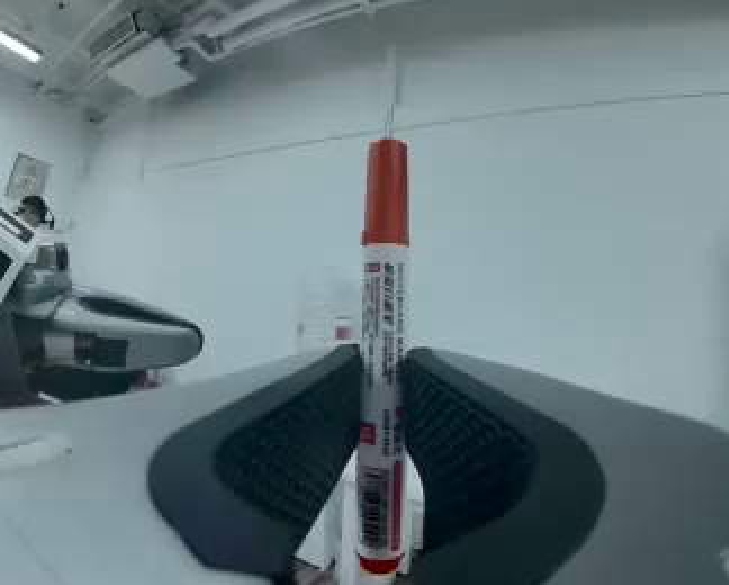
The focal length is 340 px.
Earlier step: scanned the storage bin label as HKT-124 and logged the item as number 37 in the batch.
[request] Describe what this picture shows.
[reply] A gripper with two dark, textured fingers holds a red-capped marker upright in a white-walled room, with another grey device off to the left.
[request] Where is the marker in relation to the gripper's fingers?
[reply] Between the two fingers
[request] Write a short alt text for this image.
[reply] Marker held upright between two dark gripper fingers.
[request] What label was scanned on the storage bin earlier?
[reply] HKT-124
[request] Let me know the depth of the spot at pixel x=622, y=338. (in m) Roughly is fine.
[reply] About 1.1 metres
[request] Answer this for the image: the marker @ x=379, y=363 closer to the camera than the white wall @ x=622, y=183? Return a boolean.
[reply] True
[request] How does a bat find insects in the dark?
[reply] Most insect-eating bats make high-pitched calls and listen for the echoes.
